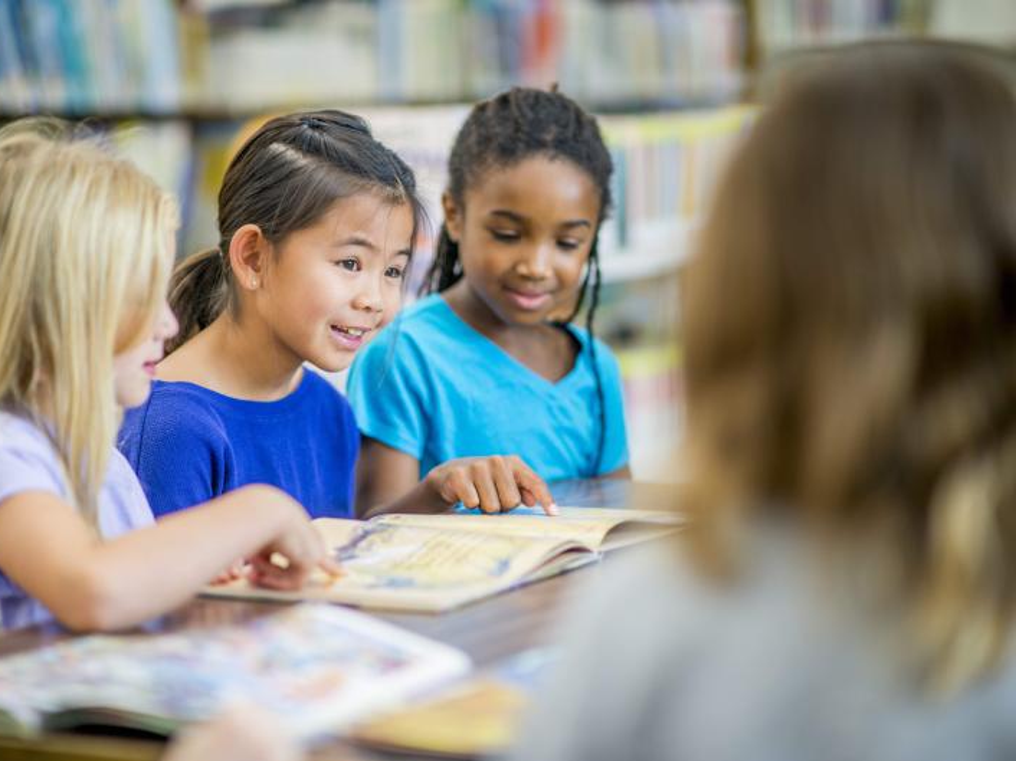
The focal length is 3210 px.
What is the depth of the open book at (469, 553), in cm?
202.7
